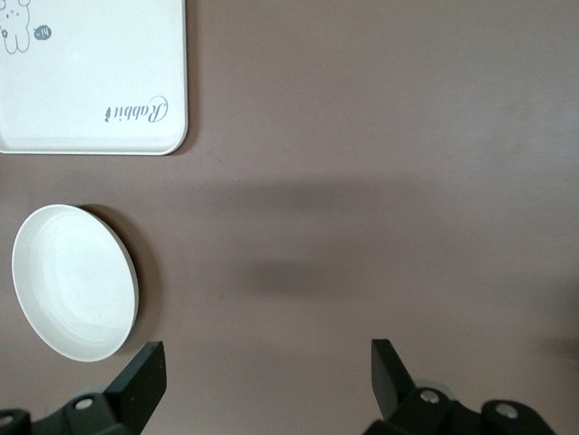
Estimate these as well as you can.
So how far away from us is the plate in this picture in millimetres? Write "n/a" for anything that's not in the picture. It's 448 mm away.
